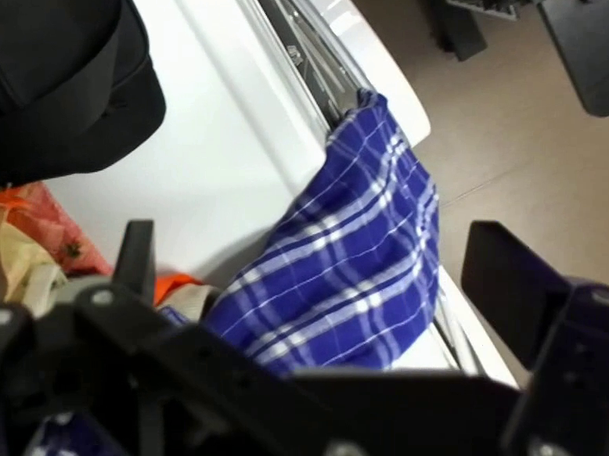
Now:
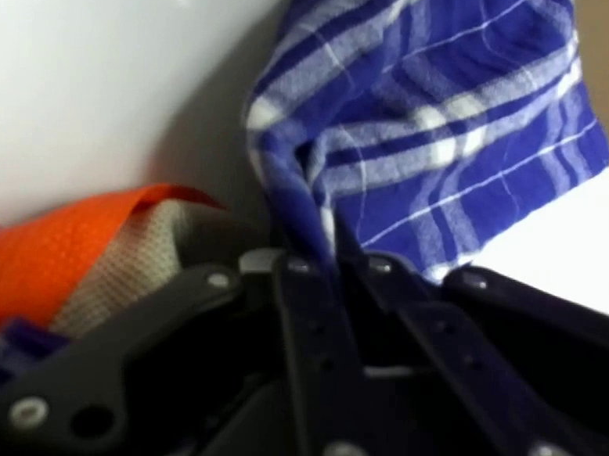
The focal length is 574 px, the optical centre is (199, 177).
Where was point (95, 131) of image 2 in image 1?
[159, 248]
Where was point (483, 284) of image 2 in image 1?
on the gripper
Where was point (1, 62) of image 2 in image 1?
[129, 217]
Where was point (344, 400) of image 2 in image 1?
on the gripper
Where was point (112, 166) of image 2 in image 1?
[163, 264]
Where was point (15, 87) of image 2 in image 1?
hidden
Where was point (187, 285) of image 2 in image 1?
on the gripper
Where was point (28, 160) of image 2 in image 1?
hidden
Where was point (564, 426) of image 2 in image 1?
on the gripper
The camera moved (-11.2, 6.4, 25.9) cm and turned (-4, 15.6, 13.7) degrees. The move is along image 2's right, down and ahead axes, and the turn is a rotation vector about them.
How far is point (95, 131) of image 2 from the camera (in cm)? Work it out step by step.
Same point in image 1: (159, 248)
Lens distortion: small
Corrected for the turn = (159, 248) rotated by (4, -15.6, -13.7) degrees = (12, 238)
Parallax in y = 238 - 131 = 107 px
Pixels from centre = 238 - 177 = 61 px
Depth = (focal length * move down - pixels from centre * move ahead) / parallax = (574 * 6.4 - 61 * 25.9) / 107 = (3673.6 - 1579.9) / 107 = 2093.7 / 107 = 19.6 cm
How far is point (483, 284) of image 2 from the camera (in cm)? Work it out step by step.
Same point in image 1: it moves with the camera, so can't triangulate
Estimated depth: about 11.8 cm
